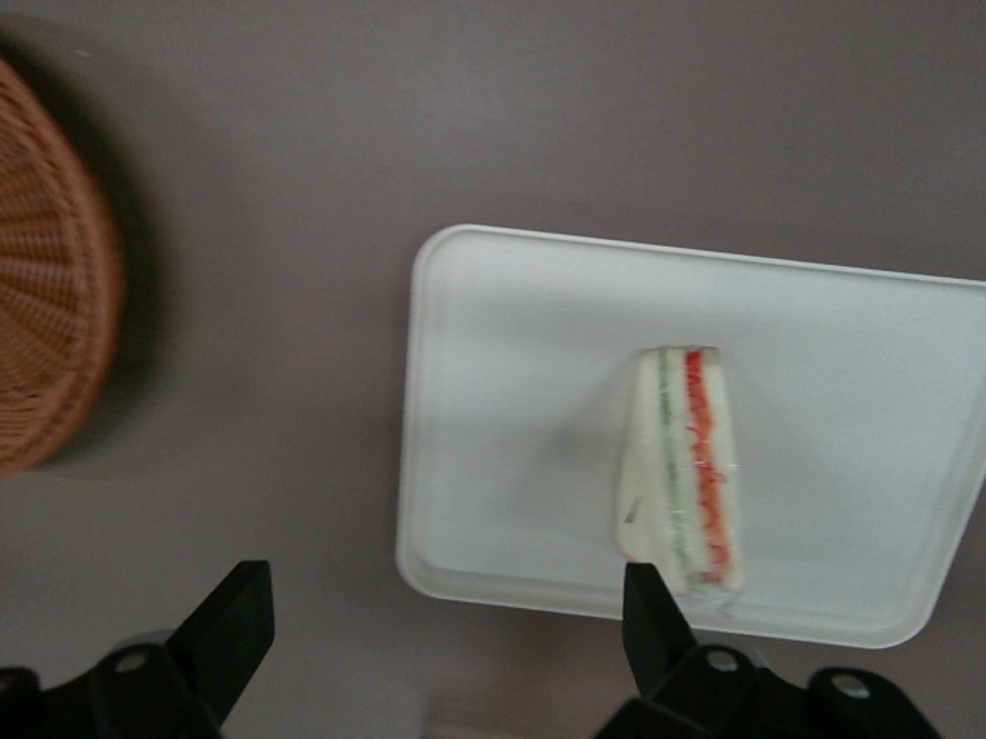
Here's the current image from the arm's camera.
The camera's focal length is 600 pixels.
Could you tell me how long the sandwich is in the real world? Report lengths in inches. The physical length of the sandwich comes to roughly 5.9 inches.
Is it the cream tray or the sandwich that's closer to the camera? For the cream tray versus the sandwich, closer to the camera is the sandwich.
